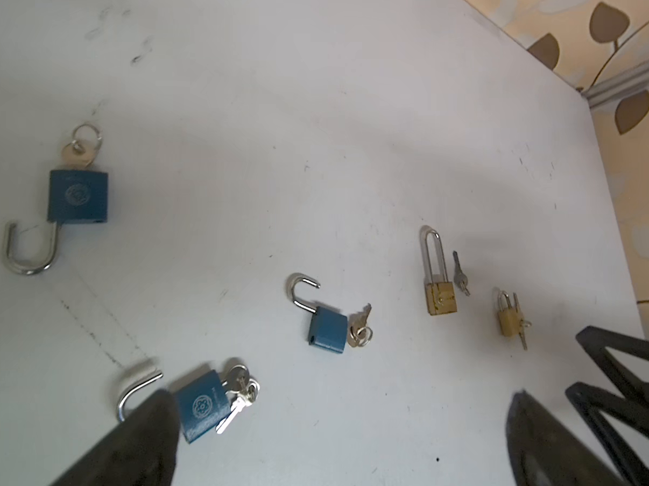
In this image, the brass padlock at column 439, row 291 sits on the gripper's right.
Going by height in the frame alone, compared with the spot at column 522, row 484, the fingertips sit higher.
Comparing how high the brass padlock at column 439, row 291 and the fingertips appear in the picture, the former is higher.
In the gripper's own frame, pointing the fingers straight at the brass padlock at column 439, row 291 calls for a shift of 8.9 cm right and 11.6 cm down.
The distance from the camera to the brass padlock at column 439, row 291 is 32.0 cm.
